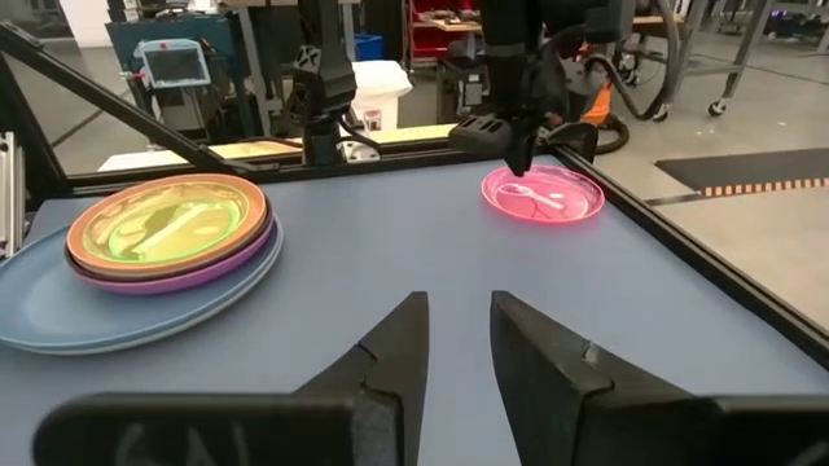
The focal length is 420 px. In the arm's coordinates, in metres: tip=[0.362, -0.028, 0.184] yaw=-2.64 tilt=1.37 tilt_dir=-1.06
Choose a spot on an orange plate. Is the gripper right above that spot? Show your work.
Orange plate: pixel (169, 225)
Where the gripper would land: below the image
Error right in the image ≈ -0.276 m
Error up in the image ≈ 0.286 m
Image right, in the arm's axes = (cos(yaw), sin(yaw)) = (cos(-2.64), sin(-2.64)) = (-0.877, -0.481)
Image up, in the arm's axes = (-sin(yaw), cos(yaw)) = (0.481, -0.877)
Move = error right × image right + error up × image up = -0.276 × (-0.877, -0.481) + 0.286 × (0.481, -0.877) = (0.380, -0.118) m
Target = tip + move = (0.362, -0.028) + (0.380, -0.118) = (0.742, -0.146) m
Length of the move = √(0.380² + (-0.118)²) = 0.398 m
Lined up (within 0.02 m)? 0.398 ≥ 0.02, so no
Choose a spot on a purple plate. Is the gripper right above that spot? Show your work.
Purple plate: pixel (174, 284)
Where the gripper would land: below the image
Error right in the image ≈ -0.233 m
Error up in the image ≈ 0.205 m
Image right, in the arm's axes = (cos(yaw), sin(yaw)) = (cos(-2.64), sin(-2.64)) = (-0.877, -0.481)
Image up, in the arm's axes = (-sin(yaw), cos(yaw)) = (0.481, -0.877)
Move = error right × image right + error up × image up = -0.233 × (-0.877, -0.481) + 0.205 × (0.481, -0.877) = (0.303, -0.068) m
Target = tip + move = (0.362, -0.028) + (0.303, -0.068) = (0.665, -0.096) m
Length of the move = √(0.303² + (-0.068)²) = 0.311 m
Lined up (within 0.02 m)? 0.311 ≥ 0.02, so no
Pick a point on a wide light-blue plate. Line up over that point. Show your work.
Wide light-blue plate: pixel (65, 319)
Where the gripper would land: below the image
Error right in the image ≈ -0.320 m
Error up in the image ≈ 0.178 m
Image right, in the arm's axes = (cos(yaw), sin(yaw)) = (cos(-2.64), sin(-2.64)) = (-0.877, -0.481)
Image up, in the arm's axes = (-sin(yaw), cos(yaw)) = (0.481, -0.877)
Move = error right × image right + error up × image up = -0.320 × (-0.877, -0.481) + 0.178 × (0.481, -0.877) = (0.366, -0.002) m
Target = tip + move = (0.362, -0.028) + (0.366, -0.002) = (0.728, -0.030) m
Length of the move = √(0.366² + (-0.002)²) = 0.366 m
Already lined up (within 0.02 m)? 0.366 ≥ 0.02, so no
